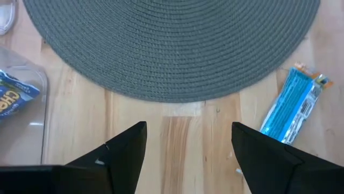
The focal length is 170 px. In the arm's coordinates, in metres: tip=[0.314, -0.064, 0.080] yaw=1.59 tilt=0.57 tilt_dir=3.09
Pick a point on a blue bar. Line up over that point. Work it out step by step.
Blue bar: at (290, 105)
Spot straight below the gripper: (180, 133)
Offset right in the image: about 0.114 m
Offset up in the image: about 0.028 m
Image right, in the arm's axes = (cos(yaw), sin(yaw)) = (cos(1.59), sin(1.59)) = (-0.019, 1.000)
Image up, in the arm's axes = (-sin(yaw), cos(yaw)) = (-1.000, -0.019)
Move = offset right * image right + offset up * image up = 0.114 * (-0.019, 1.000) + 0.028 * (-1.000, -0.019) = (-0.030, 0.113) m
New position = tip + move = (0.314, -0.064) + (-0.030, 0.113) = (0.284, 0.049) m
Length of the move = sqrt((-0.030)^2 + 0.113^2) = 0.117 m
Lined up before the move (within 0.02 m)? 0.117 >= 0.02, so no
